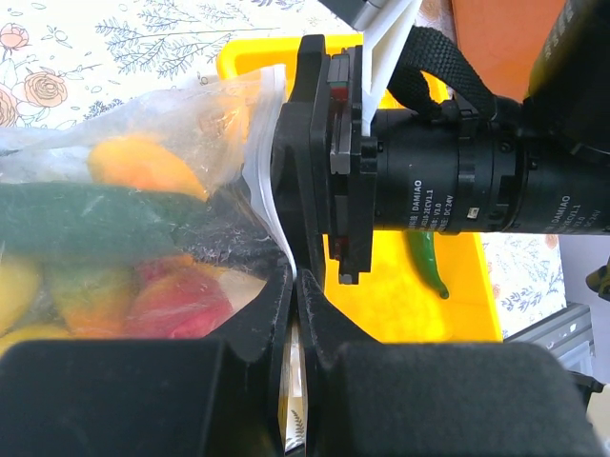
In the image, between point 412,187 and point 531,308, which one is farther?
point 531,308

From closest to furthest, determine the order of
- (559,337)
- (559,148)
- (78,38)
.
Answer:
(559,148), (78,38), (559,337)

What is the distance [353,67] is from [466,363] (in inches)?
5.24

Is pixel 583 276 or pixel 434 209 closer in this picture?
pixel 434 209

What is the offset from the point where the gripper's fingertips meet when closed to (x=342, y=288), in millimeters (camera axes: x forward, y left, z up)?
(247, -49, -42)

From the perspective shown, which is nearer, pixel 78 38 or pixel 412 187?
pixel 412 187

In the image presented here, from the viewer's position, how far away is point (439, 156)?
0.489 ft

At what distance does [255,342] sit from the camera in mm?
77

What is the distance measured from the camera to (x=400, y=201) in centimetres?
15.6

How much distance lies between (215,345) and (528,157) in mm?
148

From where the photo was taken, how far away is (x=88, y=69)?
288mm

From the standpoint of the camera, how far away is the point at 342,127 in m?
0.129

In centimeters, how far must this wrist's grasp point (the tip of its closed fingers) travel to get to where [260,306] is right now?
4.9

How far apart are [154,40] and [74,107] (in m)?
0.088

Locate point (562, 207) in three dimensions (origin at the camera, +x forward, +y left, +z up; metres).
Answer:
(0.146, -0.105, 0.010)

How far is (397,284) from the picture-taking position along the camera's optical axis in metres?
0.433

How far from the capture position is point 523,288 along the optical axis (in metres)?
0.565

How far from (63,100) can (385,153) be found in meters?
0.257

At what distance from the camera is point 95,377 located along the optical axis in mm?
31

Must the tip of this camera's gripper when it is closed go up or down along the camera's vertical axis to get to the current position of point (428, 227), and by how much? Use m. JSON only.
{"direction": "up", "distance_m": 0.020}

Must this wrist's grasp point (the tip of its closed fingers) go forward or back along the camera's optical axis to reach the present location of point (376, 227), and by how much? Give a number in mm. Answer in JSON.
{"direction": "forward", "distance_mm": 20}

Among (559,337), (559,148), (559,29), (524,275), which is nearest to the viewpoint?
(559,29)

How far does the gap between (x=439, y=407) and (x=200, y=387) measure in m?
0.021

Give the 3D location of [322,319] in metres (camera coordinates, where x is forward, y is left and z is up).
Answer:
(0.092, -0.006, -0.022)

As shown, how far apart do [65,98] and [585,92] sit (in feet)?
1.042

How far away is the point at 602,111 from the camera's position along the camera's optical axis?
0.361 ft

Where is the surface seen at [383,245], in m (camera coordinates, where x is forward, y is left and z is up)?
(0.425, -0.098, -0.015)
